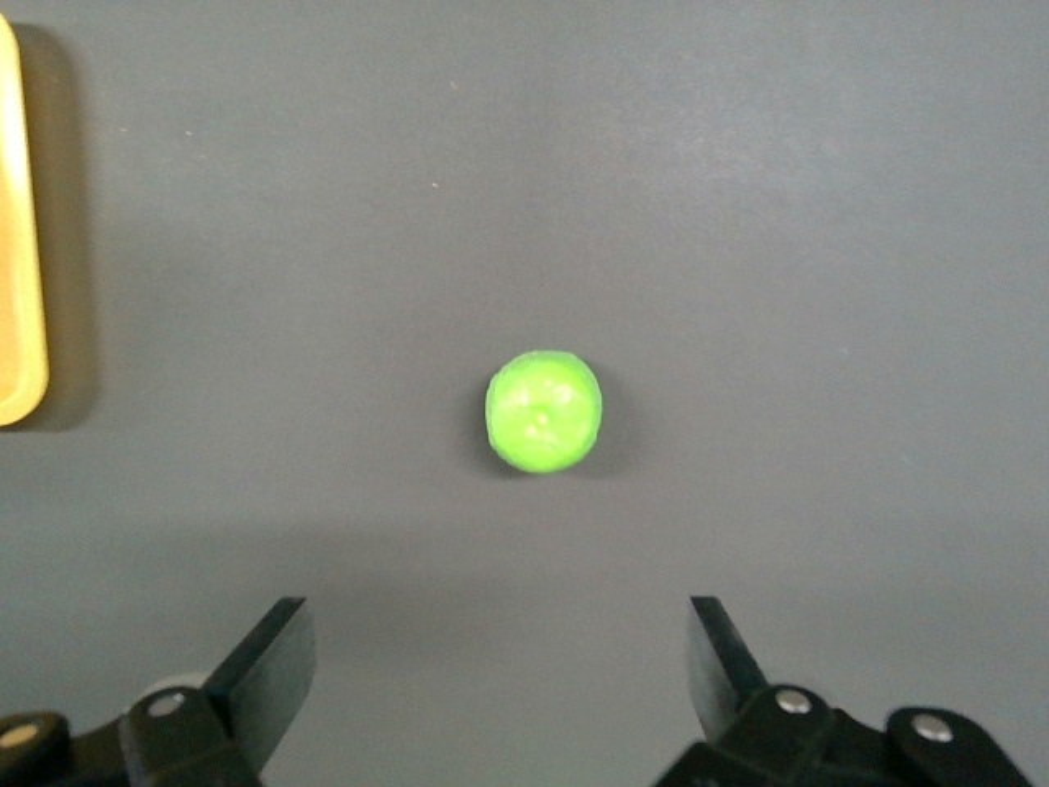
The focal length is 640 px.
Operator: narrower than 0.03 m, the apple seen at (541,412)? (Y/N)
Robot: N
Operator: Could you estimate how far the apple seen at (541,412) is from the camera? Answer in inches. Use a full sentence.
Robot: The depth of the apple seen at (541,412) is 14.2 in.
